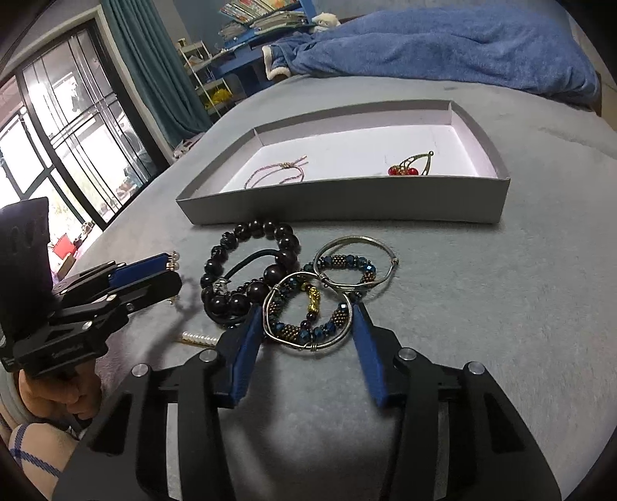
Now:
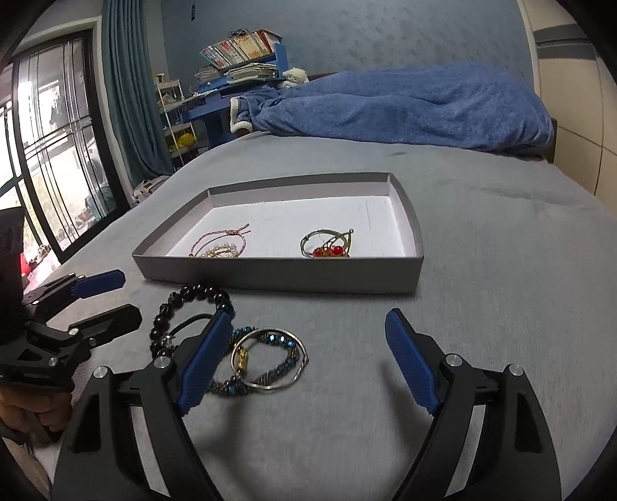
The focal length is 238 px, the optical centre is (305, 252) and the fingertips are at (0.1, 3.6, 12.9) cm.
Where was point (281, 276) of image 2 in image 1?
[353, 200]
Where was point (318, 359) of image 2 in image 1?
[404, 296]
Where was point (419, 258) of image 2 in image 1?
[505, 180]
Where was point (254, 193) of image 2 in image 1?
[305, 126]
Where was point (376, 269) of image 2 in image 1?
[461, 191]
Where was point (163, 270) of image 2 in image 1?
[214, 211]
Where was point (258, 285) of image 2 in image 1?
[325, 215]
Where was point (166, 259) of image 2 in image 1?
[217, 196]
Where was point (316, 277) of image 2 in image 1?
[392, 200]
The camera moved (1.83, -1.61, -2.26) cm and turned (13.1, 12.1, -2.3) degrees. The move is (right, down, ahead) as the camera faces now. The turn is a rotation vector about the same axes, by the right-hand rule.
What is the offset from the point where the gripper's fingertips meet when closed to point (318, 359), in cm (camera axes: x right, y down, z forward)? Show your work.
In image 1: (404, 296)
Lens distortion: too large to triangulate
Estimated depth ≈ 14.2 cm
Right of the camera ≈ 0.8 cm
Down from the camera ≈ 6.9 cm
Offset = (right, down, depth) - fingertips = (0.8, 6.9, 14.2) - (0.1, 3.6, 12.9) = (0.7, 3.3, 1.3) cm
Between the fingers? no
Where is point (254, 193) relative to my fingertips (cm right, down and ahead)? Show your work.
In image 1: (305, 126)
Lens distortion: too large to triangulate
Estimated depth ≈ 35.2 cm
Right of the camera ≈ -7.9 cm
Down from the camera ≈ -9.2 cm
Offset = (right, down, depth) - fingertips = (-7.9, -9.2, 35.2) - (0.1, 3.6, 12.9) = (-8.0, -12.8, 22.3) cm
Between the fingers? no
